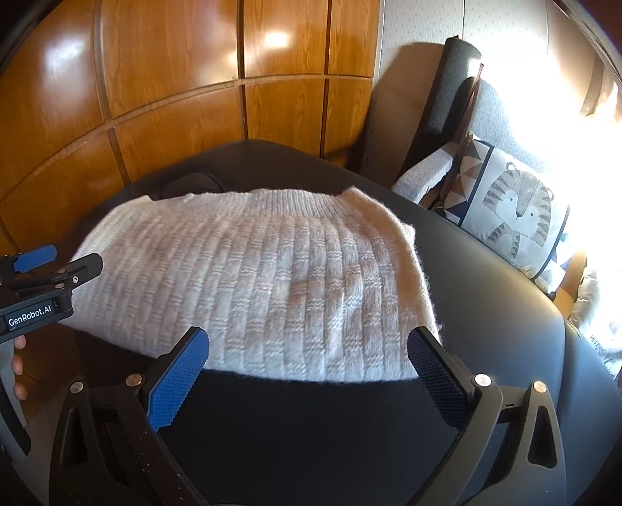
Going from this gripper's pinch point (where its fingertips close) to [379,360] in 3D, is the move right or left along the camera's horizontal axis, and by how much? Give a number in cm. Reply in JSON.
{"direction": "right", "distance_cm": 6.0}

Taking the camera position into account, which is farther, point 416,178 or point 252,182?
point 416,178

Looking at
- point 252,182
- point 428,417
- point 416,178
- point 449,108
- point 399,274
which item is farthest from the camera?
point 449,108

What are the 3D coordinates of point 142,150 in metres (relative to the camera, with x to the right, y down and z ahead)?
(-0.409, -0.270, 0.447)

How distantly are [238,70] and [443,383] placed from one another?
765 millimetres

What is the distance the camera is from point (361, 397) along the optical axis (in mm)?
175

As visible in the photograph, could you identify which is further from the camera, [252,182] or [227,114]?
[227,114]

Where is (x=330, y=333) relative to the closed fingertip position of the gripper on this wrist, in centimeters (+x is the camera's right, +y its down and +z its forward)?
(1.9, 2.6, 6.3)

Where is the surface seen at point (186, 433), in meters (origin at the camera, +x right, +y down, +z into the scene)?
(-0.100, 0.146, 0.141)

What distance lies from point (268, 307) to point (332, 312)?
0.056m

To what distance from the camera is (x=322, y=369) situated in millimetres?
181

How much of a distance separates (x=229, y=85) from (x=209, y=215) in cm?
47.7

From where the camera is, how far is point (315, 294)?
0.217 meters

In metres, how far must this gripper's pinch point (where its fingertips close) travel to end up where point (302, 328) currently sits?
0.068

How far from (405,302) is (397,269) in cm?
4.1

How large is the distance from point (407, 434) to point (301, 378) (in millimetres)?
107

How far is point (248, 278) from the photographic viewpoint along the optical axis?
23.1 cm

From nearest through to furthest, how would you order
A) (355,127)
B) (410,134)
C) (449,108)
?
(449,108) < (410,134) < (355,127)

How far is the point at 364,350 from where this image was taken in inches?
7.37

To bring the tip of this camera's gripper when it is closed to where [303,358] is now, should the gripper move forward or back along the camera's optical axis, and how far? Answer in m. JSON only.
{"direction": "forward", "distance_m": 0.054}

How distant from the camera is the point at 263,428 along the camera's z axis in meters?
0.154

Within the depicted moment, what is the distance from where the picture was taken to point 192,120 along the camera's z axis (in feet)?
1.661

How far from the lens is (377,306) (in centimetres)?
21.0

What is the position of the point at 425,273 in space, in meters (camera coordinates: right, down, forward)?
(0.148, 0.018, 0.272)

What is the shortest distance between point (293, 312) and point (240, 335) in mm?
50

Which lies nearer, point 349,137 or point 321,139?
point 321,139

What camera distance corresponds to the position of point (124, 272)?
8.59 inches
